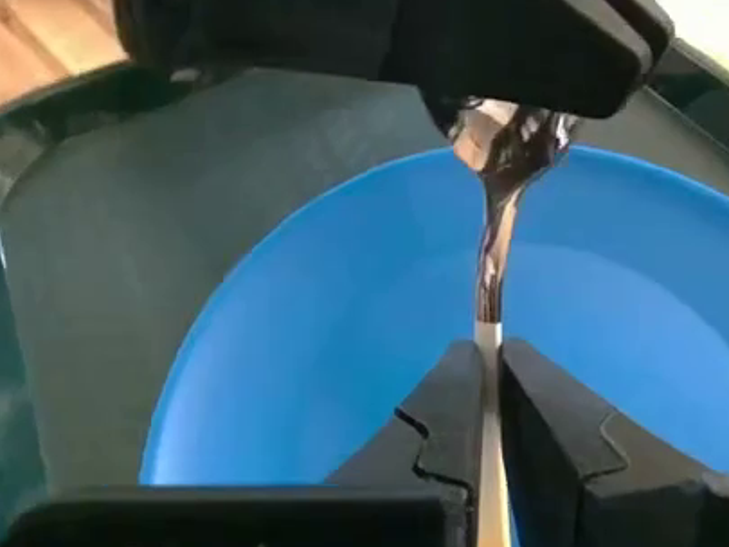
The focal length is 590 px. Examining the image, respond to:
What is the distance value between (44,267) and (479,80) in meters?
0.241

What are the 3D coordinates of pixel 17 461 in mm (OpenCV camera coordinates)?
(-119, 65, 217)

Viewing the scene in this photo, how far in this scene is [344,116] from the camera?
0.306 metres

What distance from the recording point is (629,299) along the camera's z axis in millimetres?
220

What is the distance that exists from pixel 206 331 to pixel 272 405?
0.035 metres

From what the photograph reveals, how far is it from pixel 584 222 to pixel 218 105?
0.201m

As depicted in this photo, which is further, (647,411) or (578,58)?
(647,411)

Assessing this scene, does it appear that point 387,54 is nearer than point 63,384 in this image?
Yes

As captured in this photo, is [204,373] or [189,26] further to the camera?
[204,373]

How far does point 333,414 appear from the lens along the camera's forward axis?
206mm

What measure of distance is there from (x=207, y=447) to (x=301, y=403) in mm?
33

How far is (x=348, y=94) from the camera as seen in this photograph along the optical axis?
31.6 centimetres

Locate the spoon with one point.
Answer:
(492, 245)

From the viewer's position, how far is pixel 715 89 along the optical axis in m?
0.261

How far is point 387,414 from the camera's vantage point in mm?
206

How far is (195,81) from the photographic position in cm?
32.6

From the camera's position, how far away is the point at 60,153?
311mm

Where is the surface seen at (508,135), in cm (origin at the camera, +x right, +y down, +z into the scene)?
(2.5, -2.4, 9.9)
